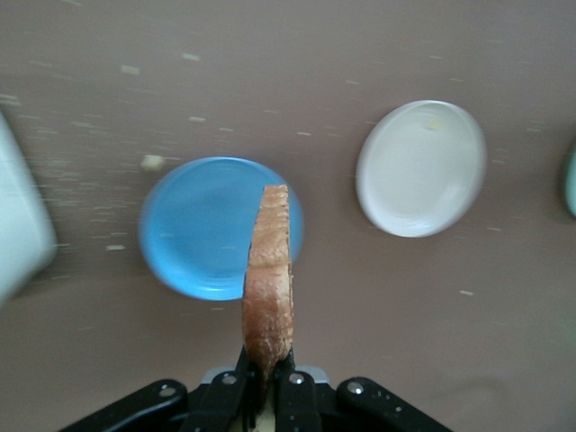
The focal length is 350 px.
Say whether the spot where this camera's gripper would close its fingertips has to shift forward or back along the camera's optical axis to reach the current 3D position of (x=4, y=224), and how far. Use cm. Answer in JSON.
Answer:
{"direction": "forward", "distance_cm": 16.5}

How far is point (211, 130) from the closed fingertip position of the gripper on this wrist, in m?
0.33

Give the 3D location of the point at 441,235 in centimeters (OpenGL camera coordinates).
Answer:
(24.8, -2.5, -57.3)

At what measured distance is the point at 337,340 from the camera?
58.9 cm

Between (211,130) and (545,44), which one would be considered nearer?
(211,130)

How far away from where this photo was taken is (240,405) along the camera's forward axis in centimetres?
10.8

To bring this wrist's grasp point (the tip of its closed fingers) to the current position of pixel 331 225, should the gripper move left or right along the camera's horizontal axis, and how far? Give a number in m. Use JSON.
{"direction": "right", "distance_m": 0.071}

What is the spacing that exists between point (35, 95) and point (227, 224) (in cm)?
25.5

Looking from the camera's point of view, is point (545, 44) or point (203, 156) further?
point (545, 44)

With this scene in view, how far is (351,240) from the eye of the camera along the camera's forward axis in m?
0.53

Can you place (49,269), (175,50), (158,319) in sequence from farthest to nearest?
(158,319) > (49,269) > (175,50)

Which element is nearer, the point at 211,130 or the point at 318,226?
the point at 211,130

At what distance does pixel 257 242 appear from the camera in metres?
0.15

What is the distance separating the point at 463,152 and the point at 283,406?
517 mm

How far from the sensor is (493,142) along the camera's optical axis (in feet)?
1.77

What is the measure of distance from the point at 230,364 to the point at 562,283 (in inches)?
25.89

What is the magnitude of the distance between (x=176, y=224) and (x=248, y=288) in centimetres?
34.7

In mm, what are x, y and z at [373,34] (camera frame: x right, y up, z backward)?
(107, 238, -444)

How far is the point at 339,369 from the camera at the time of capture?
61.0cm

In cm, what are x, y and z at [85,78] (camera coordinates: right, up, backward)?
(-22.6, 15.5, -38.0)

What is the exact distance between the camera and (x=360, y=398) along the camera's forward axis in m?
0.10

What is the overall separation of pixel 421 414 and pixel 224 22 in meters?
0.43

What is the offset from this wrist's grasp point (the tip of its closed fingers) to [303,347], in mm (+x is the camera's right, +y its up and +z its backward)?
(32, -149, -411)

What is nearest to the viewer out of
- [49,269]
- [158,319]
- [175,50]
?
[175,50]

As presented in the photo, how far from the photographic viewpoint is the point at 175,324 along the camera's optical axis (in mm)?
503

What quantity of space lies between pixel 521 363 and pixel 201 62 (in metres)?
0.84

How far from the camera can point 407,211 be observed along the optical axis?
0.53m
